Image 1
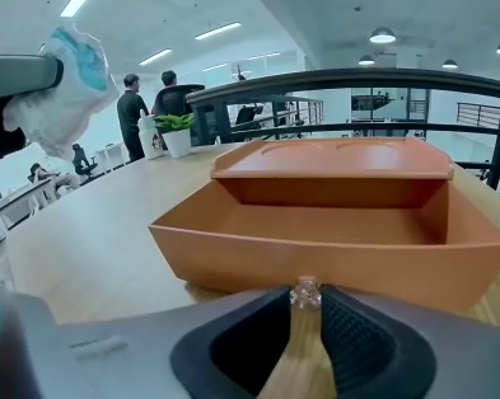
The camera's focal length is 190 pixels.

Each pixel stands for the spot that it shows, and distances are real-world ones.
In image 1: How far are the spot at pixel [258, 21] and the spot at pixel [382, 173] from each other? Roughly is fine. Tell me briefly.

It's about 19 feet.

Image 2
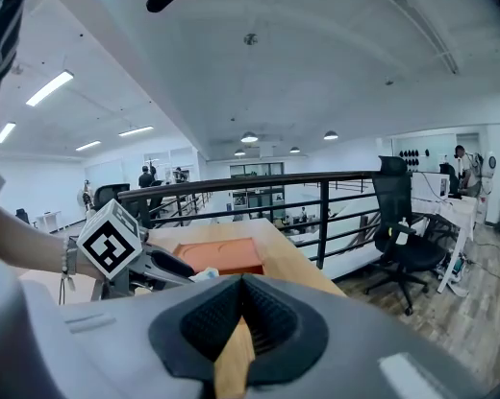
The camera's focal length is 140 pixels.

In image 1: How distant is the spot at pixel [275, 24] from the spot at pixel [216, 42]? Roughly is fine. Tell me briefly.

About 6 feet apart.

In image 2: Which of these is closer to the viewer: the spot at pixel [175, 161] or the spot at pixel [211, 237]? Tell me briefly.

Looks like the spot at pixel [211, 237].

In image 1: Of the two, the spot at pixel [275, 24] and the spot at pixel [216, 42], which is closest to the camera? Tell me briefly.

Pretty sure it's the spot at pixel [275, 24].

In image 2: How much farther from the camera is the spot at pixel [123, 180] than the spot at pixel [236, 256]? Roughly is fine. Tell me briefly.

14 feet farther.

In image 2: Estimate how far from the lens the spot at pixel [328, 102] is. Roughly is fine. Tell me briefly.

Looks like 14 feet.

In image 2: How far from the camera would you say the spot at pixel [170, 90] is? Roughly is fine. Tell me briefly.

About 5 feet.

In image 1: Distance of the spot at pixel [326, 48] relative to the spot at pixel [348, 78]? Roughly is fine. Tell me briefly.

Estimated: 21 feet.

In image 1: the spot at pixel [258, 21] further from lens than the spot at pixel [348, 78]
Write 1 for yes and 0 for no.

1

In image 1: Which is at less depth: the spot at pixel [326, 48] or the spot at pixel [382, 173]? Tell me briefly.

Closer: the spot at pixel [382, 173]

